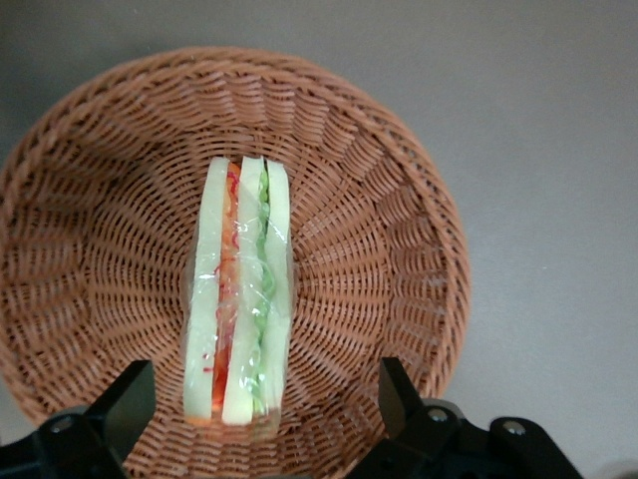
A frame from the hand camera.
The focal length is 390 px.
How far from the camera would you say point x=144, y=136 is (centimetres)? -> Roughly 24 cm.
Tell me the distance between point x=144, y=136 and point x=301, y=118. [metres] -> Roughly 0.10 m.
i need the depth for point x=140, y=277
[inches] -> Roughly 11 in.
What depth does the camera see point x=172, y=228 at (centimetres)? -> Roughly 27 cm.
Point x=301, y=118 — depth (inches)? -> Roughly 9 in.
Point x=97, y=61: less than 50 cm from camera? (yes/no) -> Yes.
